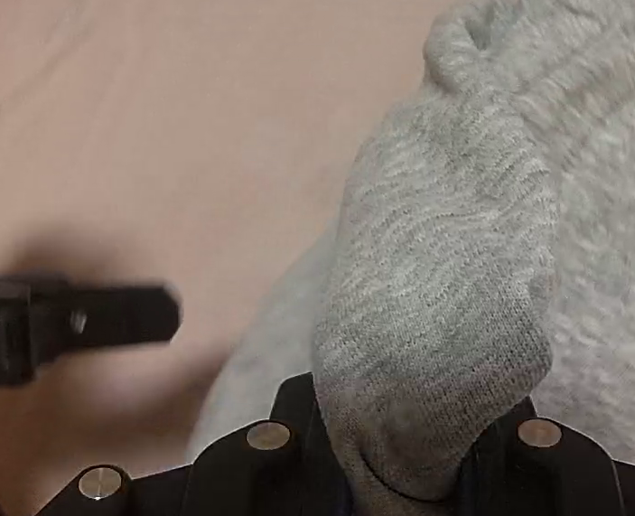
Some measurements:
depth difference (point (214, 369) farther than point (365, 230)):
12.6 cm
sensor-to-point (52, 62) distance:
32.7 cm
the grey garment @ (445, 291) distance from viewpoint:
8.2 cm
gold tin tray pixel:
not visible
